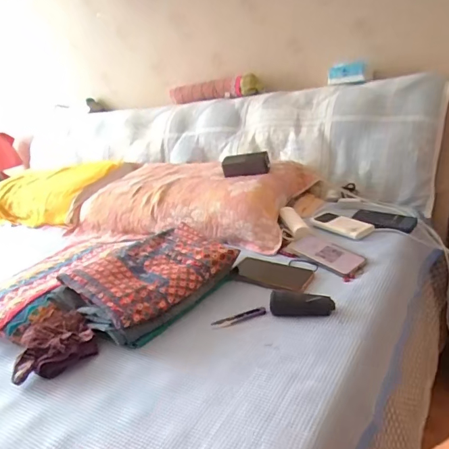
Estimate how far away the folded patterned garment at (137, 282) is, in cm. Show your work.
Edges: (58, 279), (238, 251)
True size ≈ 36.6 cm
Size in the image = √((238 - 58)² + (279 - 251)²) = 182 px
Focal length ≈ 410 px
Distance = focal length × true size / size in the image = 410 × 36.6 / 182 = 82.5 cm
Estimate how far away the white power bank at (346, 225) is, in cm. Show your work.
Edges: (313, 217), (368, 234)
True size ≈ 14.2 cm
Size in the image = √((368 - 313)² + (234 - 217)²) = 58 px
Distance = focal length × true size / size in the image = 410 × 14.2 / 58 = 100.4 cm
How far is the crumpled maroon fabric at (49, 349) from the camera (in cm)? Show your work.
Edges: (11, 379), (95, 334)
True size ≈ 16.6 cm
Size in the image = √((95 - 11)² + (379 - 334)²) = 95 px
Distance = focal length × true size / size in the image = 410 × 16.6 / 95 = 71.6 cm
